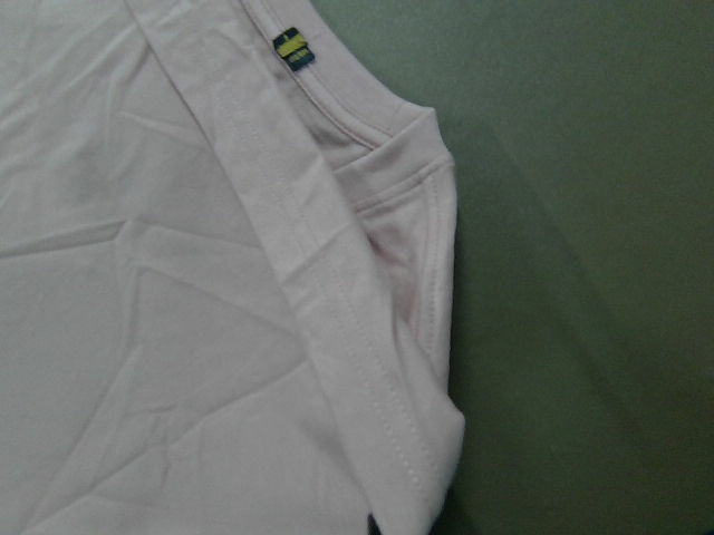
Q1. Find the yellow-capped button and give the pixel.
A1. I don't see any yellow-capped button in this image.

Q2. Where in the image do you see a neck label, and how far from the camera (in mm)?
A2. (292, 47), 213 mm

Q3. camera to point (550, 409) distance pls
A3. 202 mm or so.

